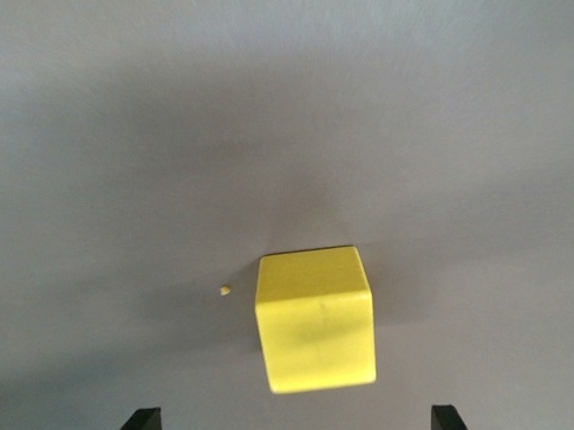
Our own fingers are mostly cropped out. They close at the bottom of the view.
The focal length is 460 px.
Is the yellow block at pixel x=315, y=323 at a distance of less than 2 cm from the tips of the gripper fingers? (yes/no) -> No.
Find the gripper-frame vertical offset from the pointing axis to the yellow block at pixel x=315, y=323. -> 2.6 cm up.
